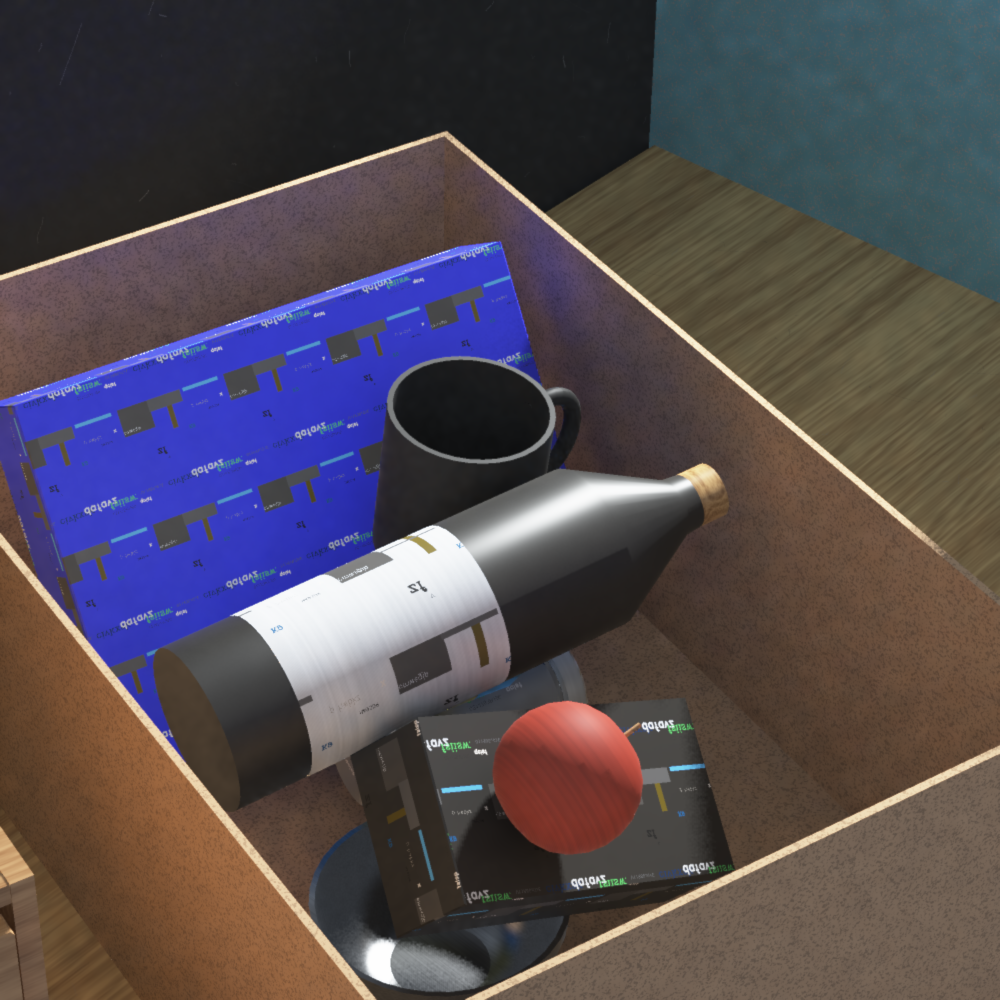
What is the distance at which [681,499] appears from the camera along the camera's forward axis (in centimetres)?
153.9

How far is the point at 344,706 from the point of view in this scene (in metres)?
1.431

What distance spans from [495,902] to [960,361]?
71.7 cm

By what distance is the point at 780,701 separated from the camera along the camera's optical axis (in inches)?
65.62

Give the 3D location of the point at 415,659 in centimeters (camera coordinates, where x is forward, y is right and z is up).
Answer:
(144.5, -4.1, -7.8)

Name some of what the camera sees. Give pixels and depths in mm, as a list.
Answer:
- mug (467, 427): 1631 mm
- bottle (421, 625): 1447 mm

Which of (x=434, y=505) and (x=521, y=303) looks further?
(x=521, y=303)

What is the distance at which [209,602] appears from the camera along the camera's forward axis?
160.3cm

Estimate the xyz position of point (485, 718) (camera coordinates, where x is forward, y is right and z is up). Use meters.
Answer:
(1.448, -0.007, -0.107)

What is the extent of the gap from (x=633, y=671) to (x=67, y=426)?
1.242 ft

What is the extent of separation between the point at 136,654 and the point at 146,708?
0.098ft

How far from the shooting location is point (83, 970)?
1.548 m

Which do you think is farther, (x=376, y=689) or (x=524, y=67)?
(x=524, y=67)

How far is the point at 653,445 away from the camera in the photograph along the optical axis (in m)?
1.693

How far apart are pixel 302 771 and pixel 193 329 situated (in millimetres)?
404

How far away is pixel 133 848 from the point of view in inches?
57.26

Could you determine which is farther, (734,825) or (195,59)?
(195,59)

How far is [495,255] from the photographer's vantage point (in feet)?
5.517
